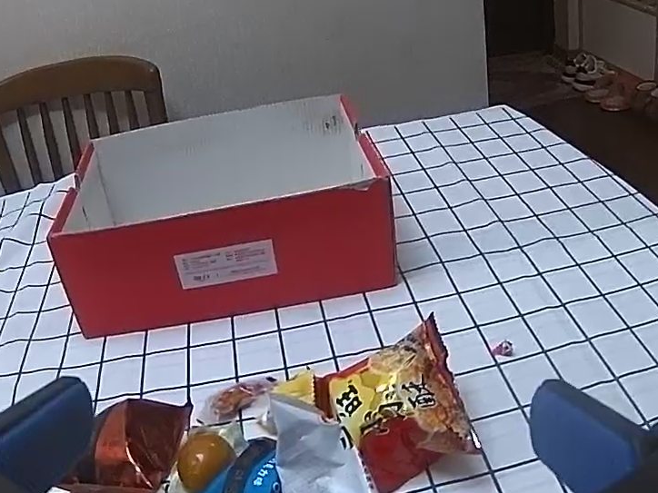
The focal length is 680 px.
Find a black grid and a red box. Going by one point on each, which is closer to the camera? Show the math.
Black grid: pixel (523, 244), depth ≈ 60.4 cm
Red box: pixel (255, 208), depth ≈ 51.5 cm
Compare the depths: 51.5 < 60.4
Answer: red box
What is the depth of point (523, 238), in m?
0.612
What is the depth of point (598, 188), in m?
0.674
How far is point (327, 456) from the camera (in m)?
0.349
